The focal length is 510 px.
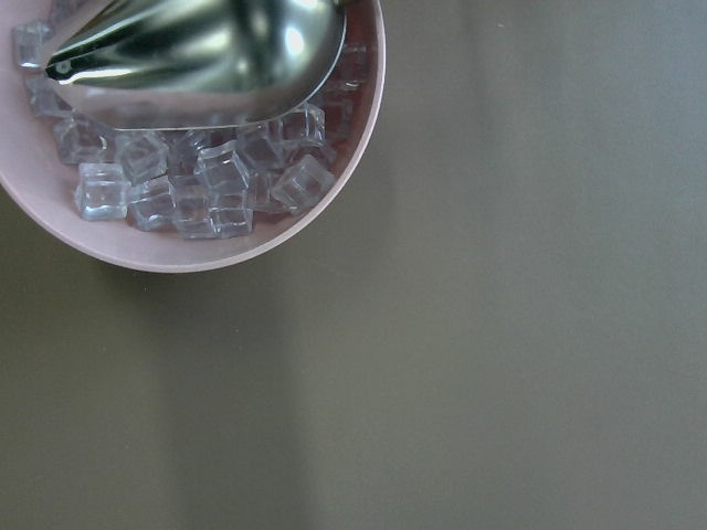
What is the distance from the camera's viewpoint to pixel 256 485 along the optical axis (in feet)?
1.13

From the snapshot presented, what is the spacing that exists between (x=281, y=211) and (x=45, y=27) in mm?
148

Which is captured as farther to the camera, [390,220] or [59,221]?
[390,220]

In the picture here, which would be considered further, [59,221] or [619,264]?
[619,264]

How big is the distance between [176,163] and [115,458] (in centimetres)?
20.9

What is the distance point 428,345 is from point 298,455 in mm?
115

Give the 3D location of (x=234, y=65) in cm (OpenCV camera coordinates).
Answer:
(-5.5, -9.1, 23.6)

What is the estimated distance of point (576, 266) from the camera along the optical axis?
33.5 centimetres

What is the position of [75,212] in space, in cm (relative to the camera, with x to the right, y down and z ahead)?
(-14.6, -2.7, 26.8)

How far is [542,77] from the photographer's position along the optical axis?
33.0 centimetres

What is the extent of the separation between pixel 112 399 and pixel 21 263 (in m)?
0.11

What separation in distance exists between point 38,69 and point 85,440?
0.24m

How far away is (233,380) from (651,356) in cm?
27.7

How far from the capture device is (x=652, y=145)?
0.33 meters

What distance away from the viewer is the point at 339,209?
33.7 cm

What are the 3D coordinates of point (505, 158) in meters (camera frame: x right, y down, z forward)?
(0.098, -0.068, 0.333)

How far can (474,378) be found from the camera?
1.114 ft

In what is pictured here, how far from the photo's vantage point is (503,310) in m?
0.34

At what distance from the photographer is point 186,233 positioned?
11.44 inches

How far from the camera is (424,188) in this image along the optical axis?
33.5 cm
